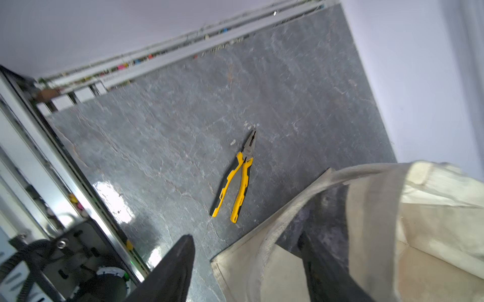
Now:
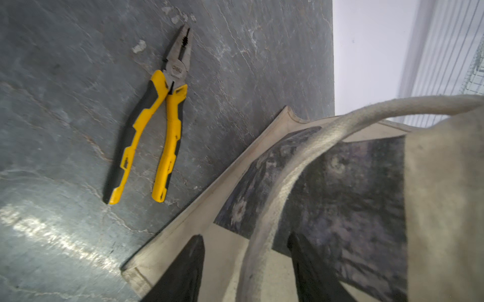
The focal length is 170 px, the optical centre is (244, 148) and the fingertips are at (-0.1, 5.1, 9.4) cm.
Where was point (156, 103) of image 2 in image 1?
[237, 167]
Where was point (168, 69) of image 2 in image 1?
[244, 151]
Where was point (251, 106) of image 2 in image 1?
[296, 168]
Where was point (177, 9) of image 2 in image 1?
[250, 123]
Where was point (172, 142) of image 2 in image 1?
[243, 188]
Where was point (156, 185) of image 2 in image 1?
[233, 212]
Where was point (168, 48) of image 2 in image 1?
[245, 141]
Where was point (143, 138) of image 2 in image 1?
[230, 185]
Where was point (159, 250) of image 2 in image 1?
[230, 257]
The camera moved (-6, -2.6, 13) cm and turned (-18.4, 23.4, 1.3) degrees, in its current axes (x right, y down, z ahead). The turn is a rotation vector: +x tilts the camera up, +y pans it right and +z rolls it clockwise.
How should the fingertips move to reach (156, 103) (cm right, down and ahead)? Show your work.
In image 1: (237, 167)
Lens distortion: small
Corrected for the turn = (237, 167) rotated by (18.4, -23.4, -1.3) degrees = (160, 111)
Shift in y = 111 − 103 = 8 px, too small to triangulate
Depth by eye ≈ 16.3 cm
Right of the camera ≈ -8.5 cm
Down from the camera ≈ -4.1 cm
Offset = (right, down, depth) − fingertips = (-8.5, -4.1, 16.3) − (-0.1, 5.1, 9.4) = (-8.4, -9.2, 6.9) cm
Between the fingers? no
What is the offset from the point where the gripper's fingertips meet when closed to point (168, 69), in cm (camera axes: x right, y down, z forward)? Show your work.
In image 1: (244, 151)
Lens distortion: small, but non-square pixels can throw off triangulation
Depth by eye ≈ 16.5 cm
Right of the camera ≈ -7.4 cm
Down from the camera ≈ -7.2 cm
Offset = (right, down, depth) − fingertips = (-7.4, -7.2, 16.5) − (-0.1, 5.1, 9.4) = (-7.3, -12.3, 7.1) cm
Between the fingers? no
